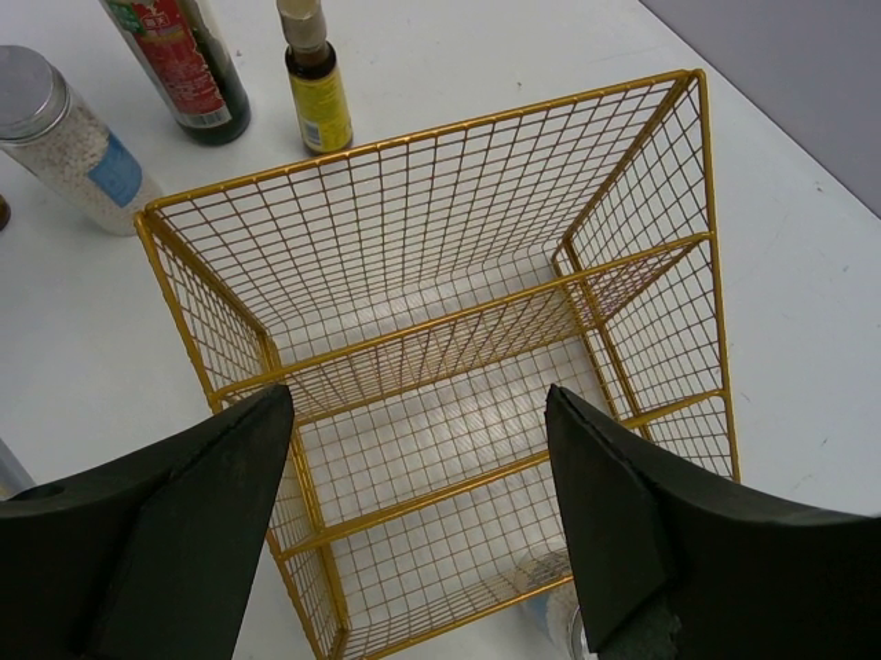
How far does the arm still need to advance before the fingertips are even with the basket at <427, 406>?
15.0 centimeters
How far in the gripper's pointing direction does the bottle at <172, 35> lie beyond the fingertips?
30.0 centimeters
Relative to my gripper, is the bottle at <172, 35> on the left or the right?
Left
